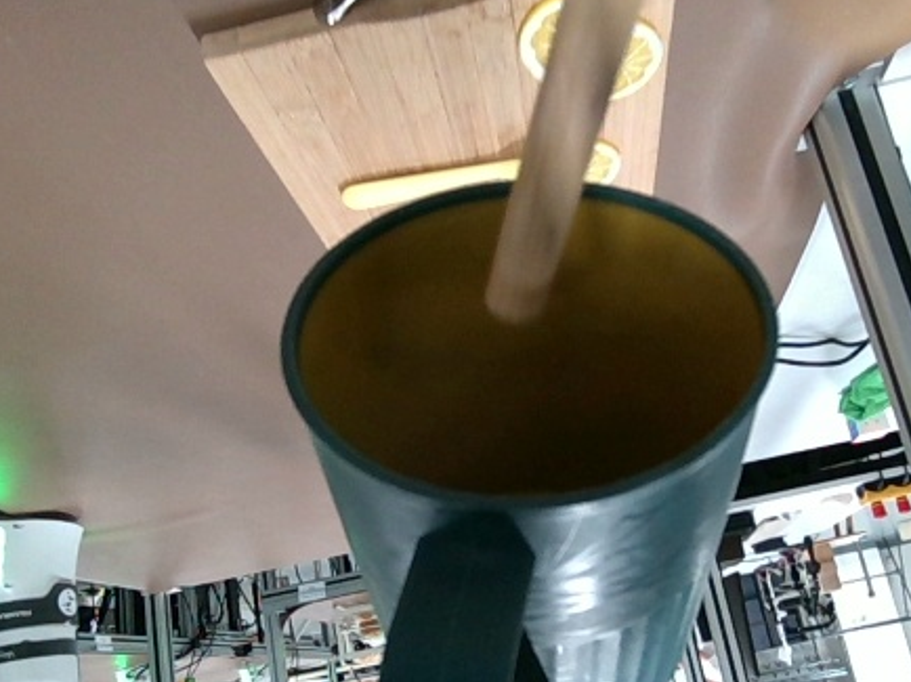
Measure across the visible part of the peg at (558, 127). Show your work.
Physical size ≈ 1.1 cm
Opposite edges: (531, 118), (597, 140)
Size in pixels = sqrt((597 - 531)^2 + (140 - 118)^2) = 70 px
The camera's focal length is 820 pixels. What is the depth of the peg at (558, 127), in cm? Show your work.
Distance = focal length * physical size / size in pixels = 820 * 1.1 / 70 = 12.9 cm
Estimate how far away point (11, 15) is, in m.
0.370
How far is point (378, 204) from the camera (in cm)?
52.9
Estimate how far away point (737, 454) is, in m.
0.128
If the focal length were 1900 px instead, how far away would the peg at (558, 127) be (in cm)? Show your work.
Distance = focal length * physical size / size in pixels = 1900 * 1.1 / 70 = 29.9 cm
